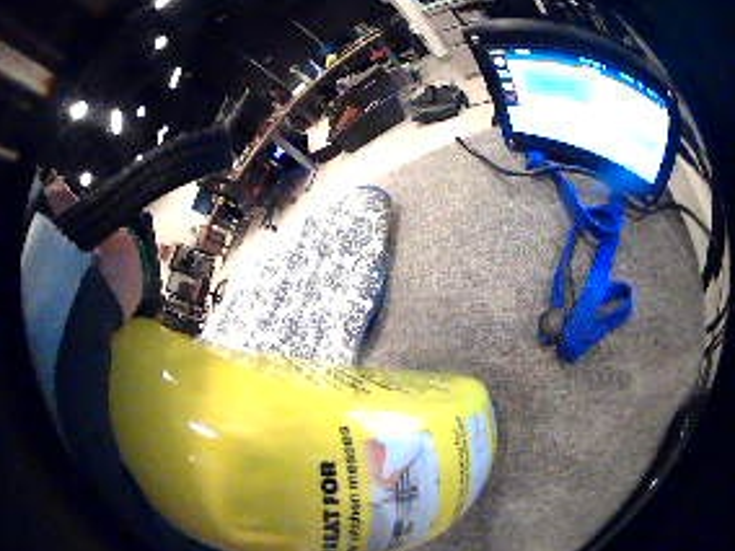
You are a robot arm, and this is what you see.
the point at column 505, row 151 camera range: 12 centimeters
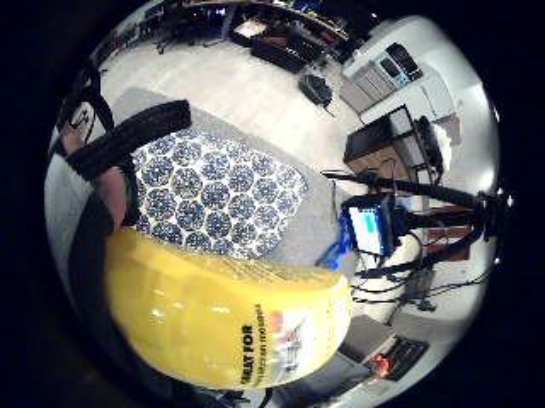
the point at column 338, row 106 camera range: 131 centimeters
